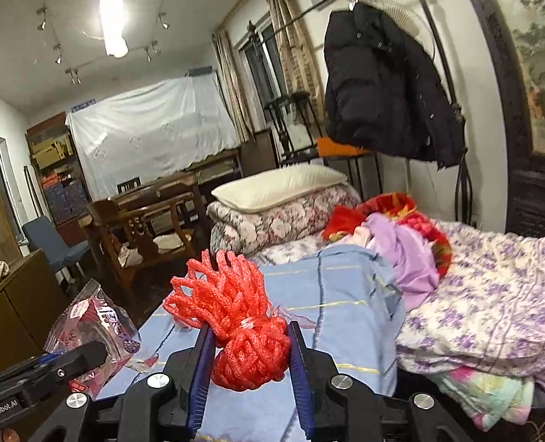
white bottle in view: no
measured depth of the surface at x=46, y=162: 2.51 m
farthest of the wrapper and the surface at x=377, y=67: the surface at x=377, y=67
